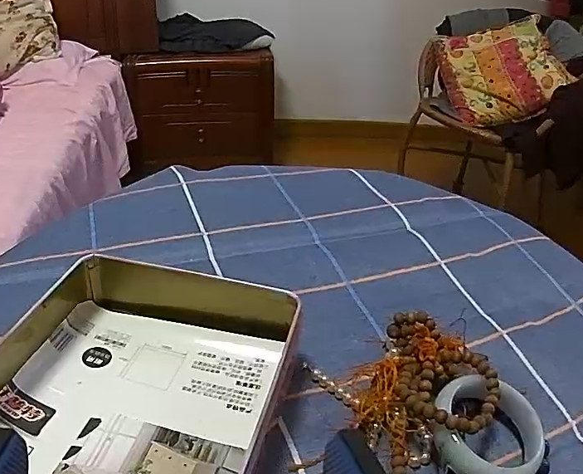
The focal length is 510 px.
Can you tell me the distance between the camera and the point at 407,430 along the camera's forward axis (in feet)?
0.828

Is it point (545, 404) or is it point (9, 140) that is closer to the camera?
point (545, 404)

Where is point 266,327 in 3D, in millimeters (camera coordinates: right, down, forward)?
(-15, 56, 316)

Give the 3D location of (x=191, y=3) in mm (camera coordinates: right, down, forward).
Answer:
(-359, -969, 1928)

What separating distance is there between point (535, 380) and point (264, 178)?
12.48 inches

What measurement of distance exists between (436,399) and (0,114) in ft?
4.272

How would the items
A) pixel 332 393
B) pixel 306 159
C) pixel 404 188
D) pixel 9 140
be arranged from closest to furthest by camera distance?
1. pixel 332 393
2. pixel 404 188
3. pixel 9 140
4. pixel 306 159

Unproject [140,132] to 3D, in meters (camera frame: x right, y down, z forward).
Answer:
(-0.530, -0.387, 1.770)

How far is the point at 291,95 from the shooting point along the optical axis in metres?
2.210

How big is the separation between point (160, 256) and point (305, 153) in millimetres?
1796

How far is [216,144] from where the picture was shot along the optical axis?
1.845 m

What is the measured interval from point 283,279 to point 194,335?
0.091m

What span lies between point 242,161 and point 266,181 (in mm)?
1412

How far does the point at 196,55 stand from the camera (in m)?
1.741

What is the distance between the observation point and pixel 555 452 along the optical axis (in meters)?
0.263

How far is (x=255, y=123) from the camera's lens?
1826mm

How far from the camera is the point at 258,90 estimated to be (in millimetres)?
1768

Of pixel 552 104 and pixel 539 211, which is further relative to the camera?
pixel 539 211

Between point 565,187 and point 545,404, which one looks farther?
point 565,187

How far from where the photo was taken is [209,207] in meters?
0.456

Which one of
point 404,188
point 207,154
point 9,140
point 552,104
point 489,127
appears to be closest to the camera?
point 404,188

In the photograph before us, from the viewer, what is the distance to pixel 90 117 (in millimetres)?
1247

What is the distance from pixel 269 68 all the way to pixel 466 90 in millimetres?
677
